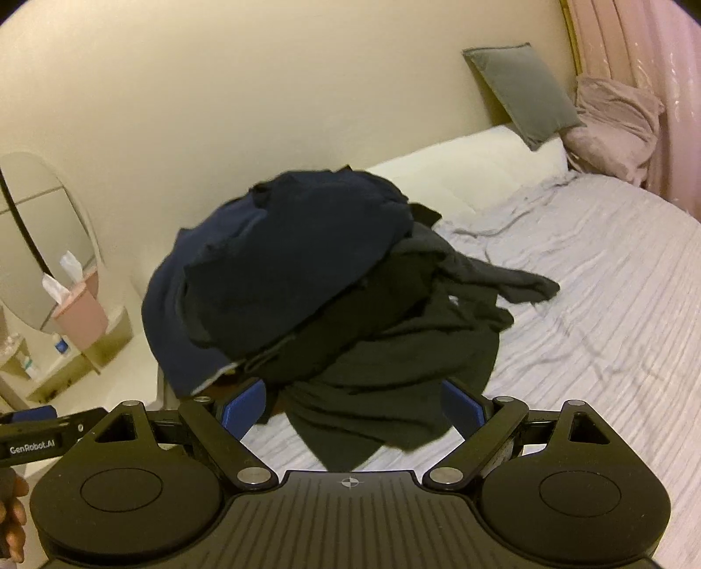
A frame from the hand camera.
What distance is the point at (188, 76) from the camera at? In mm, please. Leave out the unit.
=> 539
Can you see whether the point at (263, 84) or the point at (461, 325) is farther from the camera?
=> point at (263, 84)
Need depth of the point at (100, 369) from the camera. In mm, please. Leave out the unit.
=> 661
